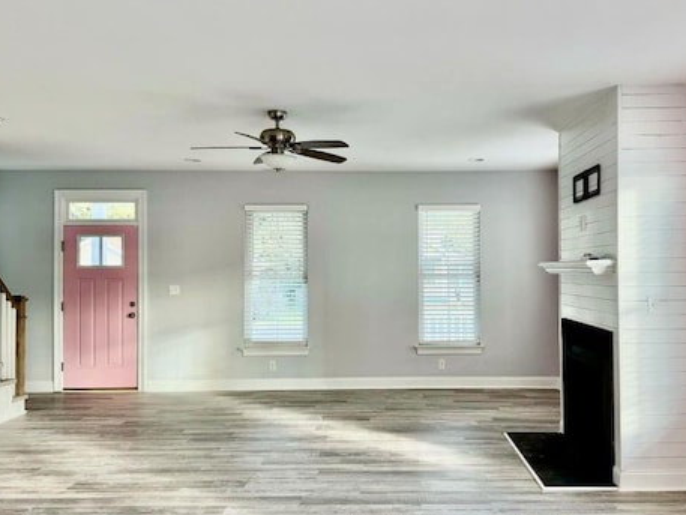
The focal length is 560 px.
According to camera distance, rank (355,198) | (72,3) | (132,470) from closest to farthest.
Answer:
(72,3), (132,470), (355,198)

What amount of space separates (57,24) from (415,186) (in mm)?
4574

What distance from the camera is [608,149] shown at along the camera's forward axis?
3.74 m

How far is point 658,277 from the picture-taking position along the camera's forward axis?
3541 mm

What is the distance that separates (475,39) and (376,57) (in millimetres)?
584

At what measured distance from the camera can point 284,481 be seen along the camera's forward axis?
3930 mm

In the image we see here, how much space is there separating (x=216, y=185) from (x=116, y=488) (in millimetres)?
3920

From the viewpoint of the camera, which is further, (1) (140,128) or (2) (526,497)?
(1) (140,128)

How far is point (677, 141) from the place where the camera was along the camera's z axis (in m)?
3.54

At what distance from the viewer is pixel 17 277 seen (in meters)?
7.09

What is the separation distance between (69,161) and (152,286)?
1.64 metres

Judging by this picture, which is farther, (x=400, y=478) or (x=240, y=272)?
(x=240, y=272)

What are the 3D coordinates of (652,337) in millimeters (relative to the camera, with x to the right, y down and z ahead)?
(2033, 523, 3540)

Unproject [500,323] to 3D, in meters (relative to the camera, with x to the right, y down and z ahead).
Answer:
(1.93, 0.81, 6.75)

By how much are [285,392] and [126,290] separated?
7.41 ft

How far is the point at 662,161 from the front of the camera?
11.6 feet

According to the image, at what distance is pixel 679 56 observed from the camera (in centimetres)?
306

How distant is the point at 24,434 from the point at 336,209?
3.85 metres

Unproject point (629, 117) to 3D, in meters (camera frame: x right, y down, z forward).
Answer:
(1.90, -0.92, 3.58)

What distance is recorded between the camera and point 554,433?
4.79 meters

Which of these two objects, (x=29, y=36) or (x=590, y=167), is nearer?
(x=29, y=36)

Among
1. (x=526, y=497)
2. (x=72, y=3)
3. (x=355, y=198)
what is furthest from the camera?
(x=355, y=198)

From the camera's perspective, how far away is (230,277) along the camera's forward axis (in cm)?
698
